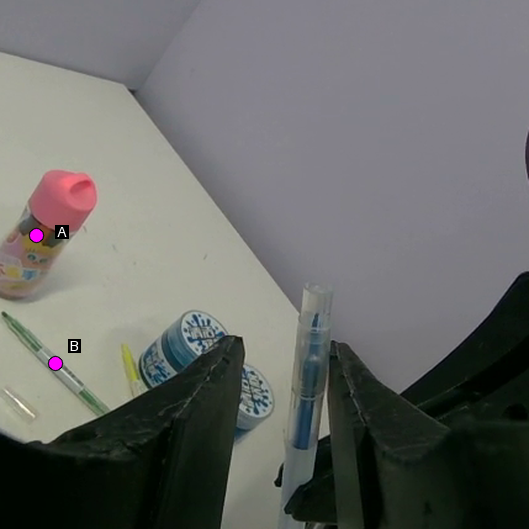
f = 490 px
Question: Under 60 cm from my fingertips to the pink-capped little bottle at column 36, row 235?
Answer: Yep

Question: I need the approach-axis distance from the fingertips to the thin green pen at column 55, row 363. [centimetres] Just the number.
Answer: 13.1

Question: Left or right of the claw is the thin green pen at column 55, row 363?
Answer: left

